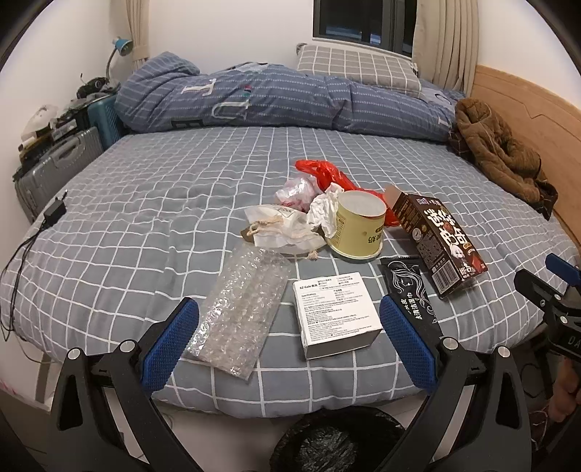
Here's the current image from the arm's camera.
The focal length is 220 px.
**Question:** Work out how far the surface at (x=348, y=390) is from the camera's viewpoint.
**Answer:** 185 millimetres

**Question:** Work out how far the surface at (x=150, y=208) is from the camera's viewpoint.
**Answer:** 363 millimetres

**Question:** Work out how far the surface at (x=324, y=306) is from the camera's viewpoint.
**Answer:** 196 millimetres

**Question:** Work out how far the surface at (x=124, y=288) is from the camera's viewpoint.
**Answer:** 232 millimetres

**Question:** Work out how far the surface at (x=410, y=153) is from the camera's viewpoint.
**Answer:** 693 millimetres

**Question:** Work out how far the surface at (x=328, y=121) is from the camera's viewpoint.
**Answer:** 782 millimetres

